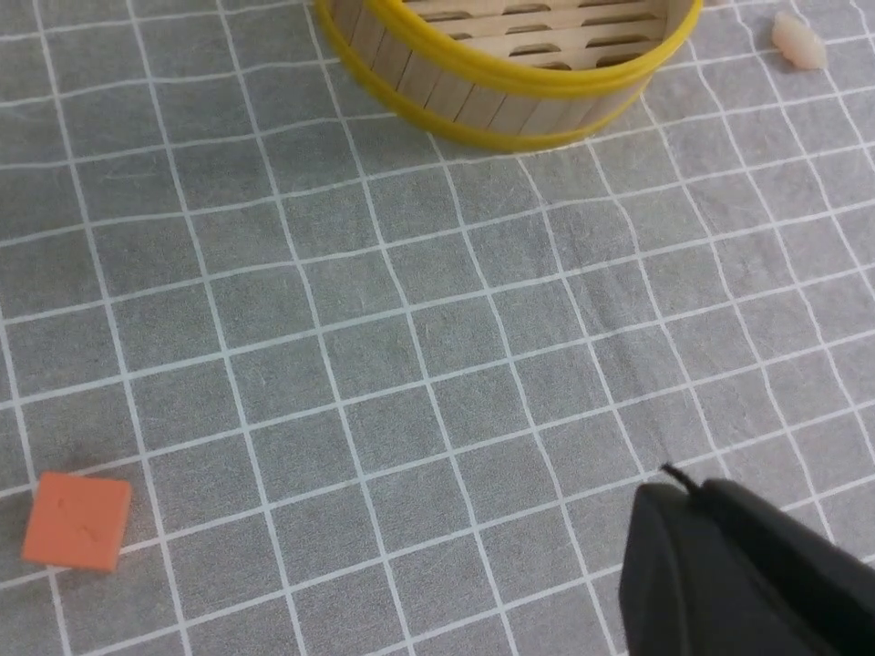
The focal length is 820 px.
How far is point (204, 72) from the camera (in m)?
0.456
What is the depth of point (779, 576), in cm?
9.2
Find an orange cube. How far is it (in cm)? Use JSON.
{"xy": [76, 527], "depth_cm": 33.4}
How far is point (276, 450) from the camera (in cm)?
39.7
